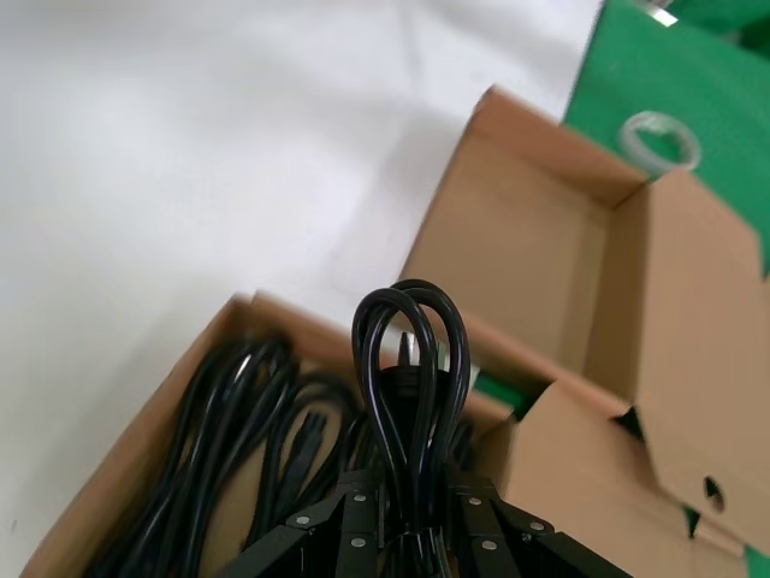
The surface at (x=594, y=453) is 3.3 cm above the table.
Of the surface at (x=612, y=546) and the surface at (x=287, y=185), the surface at (x=287, y=185) is lower.
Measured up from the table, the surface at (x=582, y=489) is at 3.5 cm.
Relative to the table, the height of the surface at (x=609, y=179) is 3.0 cm.
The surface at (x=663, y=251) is 4.3 cm above the table.
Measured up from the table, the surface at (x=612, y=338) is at 2.0 cm.
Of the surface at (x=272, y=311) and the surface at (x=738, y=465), the surface at (x=738, y=465) is lower.
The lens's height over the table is 32.2 cm.
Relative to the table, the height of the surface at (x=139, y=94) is 0.0 cm.
